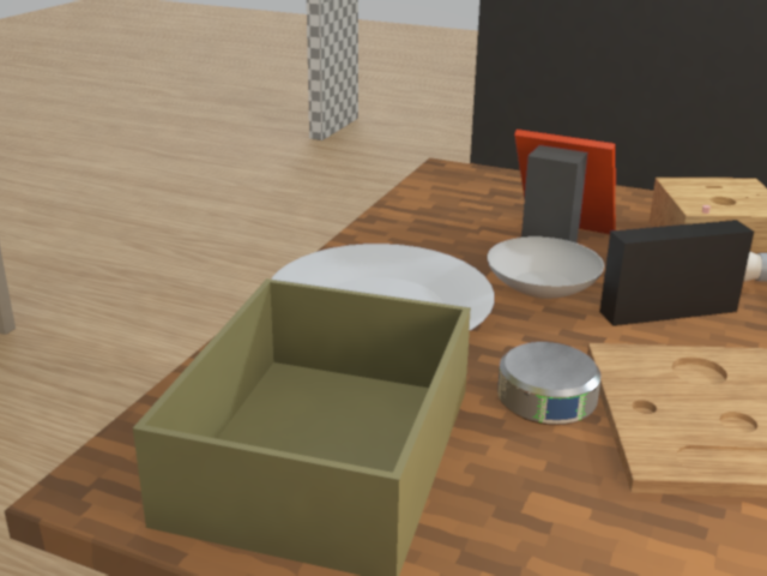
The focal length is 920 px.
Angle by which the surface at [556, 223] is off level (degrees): 90
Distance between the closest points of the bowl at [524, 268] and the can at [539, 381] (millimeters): 111
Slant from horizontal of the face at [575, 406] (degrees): 90
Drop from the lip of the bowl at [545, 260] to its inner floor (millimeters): 29
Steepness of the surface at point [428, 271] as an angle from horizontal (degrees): 21
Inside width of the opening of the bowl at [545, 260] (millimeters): 119
